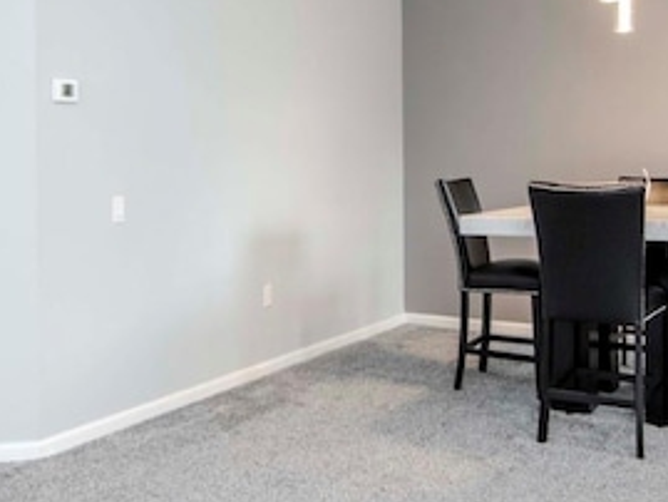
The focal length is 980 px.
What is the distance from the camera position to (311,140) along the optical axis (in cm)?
536

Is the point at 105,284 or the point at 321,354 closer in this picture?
the point at 105,284

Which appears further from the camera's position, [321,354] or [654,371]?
[321,354]

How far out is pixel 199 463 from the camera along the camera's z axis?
3680 millimetres

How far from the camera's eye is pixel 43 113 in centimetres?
369

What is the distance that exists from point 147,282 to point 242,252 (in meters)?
0.71

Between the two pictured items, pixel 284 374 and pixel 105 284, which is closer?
pixel 105 284

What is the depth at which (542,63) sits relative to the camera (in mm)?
5816

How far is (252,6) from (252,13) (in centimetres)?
4

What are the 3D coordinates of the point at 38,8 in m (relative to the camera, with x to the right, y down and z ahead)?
(-1.12, -0.92, 3.63)

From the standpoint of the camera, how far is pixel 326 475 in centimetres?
353

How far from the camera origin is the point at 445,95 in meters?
6.15

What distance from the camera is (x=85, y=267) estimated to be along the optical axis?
394cm

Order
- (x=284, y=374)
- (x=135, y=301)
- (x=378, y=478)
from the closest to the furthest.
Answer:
(x=378, y=478), (x=135, y=301), (x=284, y=374)

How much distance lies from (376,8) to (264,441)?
304cm

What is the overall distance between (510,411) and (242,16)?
226 centimetres

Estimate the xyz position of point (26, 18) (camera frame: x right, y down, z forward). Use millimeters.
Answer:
(-1160, -876, 3609)

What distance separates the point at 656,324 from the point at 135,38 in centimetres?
251

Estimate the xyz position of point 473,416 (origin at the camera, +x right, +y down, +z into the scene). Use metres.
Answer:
(0.60, 0.70, 4.28)

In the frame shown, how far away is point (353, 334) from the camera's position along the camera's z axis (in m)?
5.88

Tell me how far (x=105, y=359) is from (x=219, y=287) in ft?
2.65

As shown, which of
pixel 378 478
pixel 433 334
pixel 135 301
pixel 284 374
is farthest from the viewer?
pixel 433 334

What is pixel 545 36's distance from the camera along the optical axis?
5.80m
